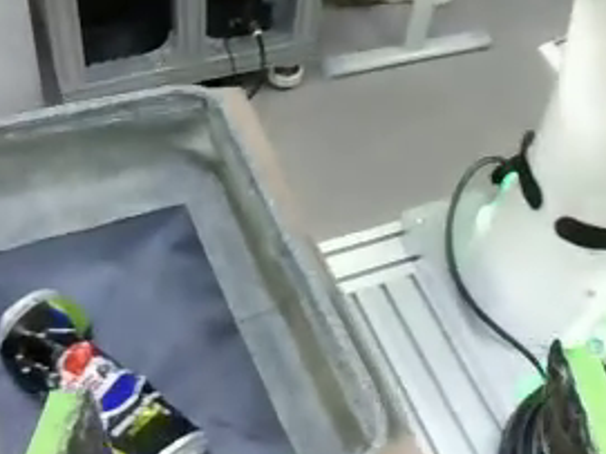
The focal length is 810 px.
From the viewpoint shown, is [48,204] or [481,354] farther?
[481,354]

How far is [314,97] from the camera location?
1.903 m

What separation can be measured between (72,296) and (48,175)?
8.3cm

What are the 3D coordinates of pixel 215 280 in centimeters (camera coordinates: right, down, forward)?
(-5.7, 3.6, 53.1)

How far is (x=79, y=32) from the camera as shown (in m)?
1.744

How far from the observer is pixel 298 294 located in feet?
1.514

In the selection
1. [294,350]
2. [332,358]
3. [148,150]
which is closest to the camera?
[332,358]

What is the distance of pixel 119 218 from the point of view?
1.803ft

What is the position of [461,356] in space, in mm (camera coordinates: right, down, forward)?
(136, 113, 684)

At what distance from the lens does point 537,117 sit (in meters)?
1.951

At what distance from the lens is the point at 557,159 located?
0.558 m

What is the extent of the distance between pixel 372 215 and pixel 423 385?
41.26 inches

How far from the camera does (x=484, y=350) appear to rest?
2.255 ft

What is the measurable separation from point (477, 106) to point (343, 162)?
40.6 cm

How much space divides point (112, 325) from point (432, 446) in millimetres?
283

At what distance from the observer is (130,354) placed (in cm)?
49.3

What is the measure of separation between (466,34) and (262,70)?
1.884 ft

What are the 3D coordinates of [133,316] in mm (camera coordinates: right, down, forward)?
(-108, 58, 509)

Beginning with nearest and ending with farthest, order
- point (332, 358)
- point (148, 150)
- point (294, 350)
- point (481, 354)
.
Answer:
point (332, 358), point (294, 350), point (148, 150), point (481, 354)

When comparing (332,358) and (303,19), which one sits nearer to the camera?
(332,358)

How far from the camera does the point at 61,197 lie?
53.5 centimetres

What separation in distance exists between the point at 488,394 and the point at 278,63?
132.7cm
